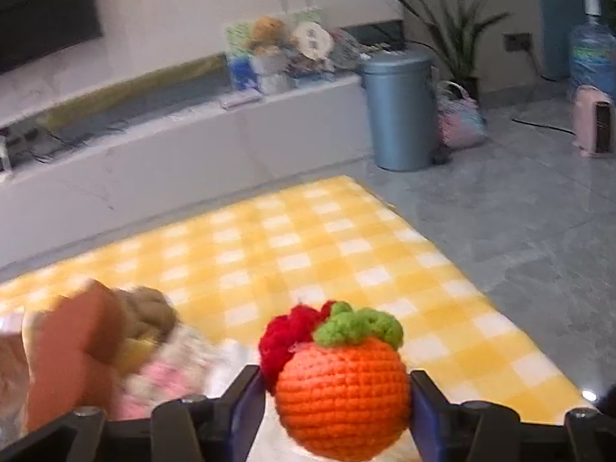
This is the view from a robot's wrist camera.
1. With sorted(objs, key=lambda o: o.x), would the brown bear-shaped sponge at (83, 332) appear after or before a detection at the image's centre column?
before
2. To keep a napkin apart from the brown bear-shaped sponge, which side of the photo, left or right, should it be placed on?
right
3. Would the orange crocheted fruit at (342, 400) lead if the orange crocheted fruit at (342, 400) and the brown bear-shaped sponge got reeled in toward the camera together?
yes
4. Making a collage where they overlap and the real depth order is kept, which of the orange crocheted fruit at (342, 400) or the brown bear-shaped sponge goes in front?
the orange crocheted fruit
